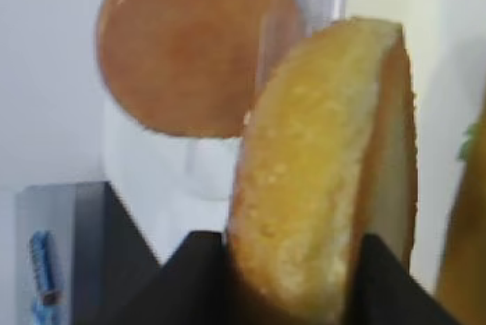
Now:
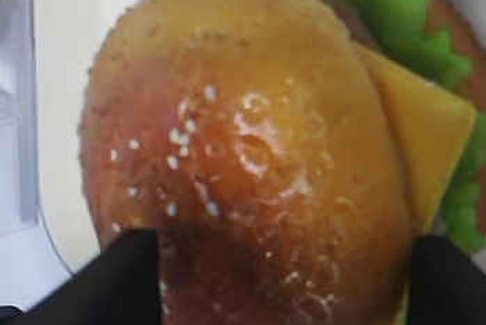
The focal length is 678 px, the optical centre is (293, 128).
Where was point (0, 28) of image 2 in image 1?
hidden
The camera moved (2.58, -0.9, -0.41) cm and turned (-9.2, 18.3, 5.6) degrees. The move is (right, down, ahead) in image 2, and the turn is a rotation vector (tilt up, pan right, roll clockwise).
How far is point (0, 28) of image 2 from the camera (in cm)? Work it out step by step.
Same point in image 1: hidden, so can't triangulate
Depth ≈ 32.5 cm
